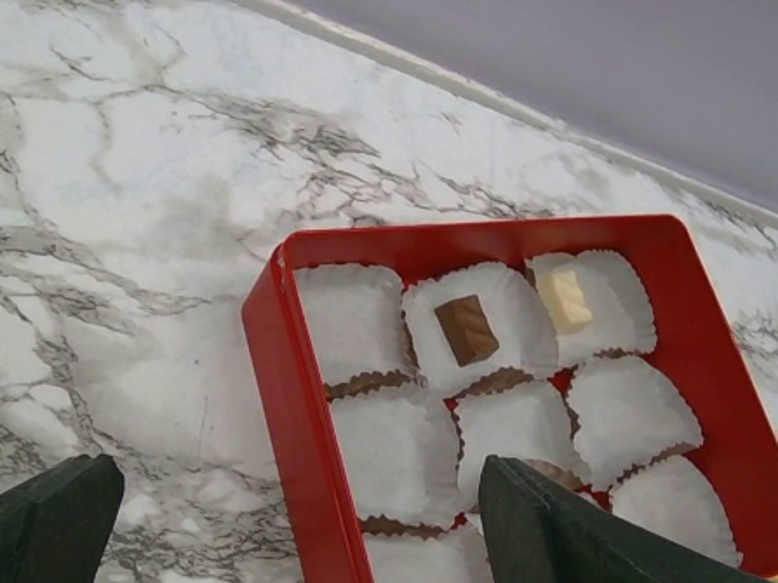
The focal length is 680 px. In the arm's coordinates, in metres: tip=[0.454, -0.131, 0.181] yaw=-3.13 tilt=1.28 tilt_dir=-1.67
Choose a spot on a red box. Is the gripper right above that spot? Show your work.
Red box: pixel (742, 462)
Where the gripper would land: (169, 567)
Gap right in the picture ≈ 0.296 m
Gap up in the picture ≈ 0.063 m
Picture right, in the arm's axes = (cos(yaw), sin(yaw)) = (cos(-3.13), sin(-3.13)) = (-1.000, -0.012)
Picture up, in the arm's axes = (-sin(yaw), cos(yaw)) = (0.012, -1.000)
Move = gap right × picture right + gap up × picture up = 0.296 × (-1.000, -0.012) + 0.063 × (0.012, -1.000) = (-0.295, -0.067) m
Goal = tip + move = (0.454, -0.131) + (-0.295, -0.067) = (0.159, -0.198) m
Length of the move = √((-0.295)² + (-0.067)²) = 0.303 m
Lined up (within 0.02 m)? 0.303 ≥ 0.02, so no
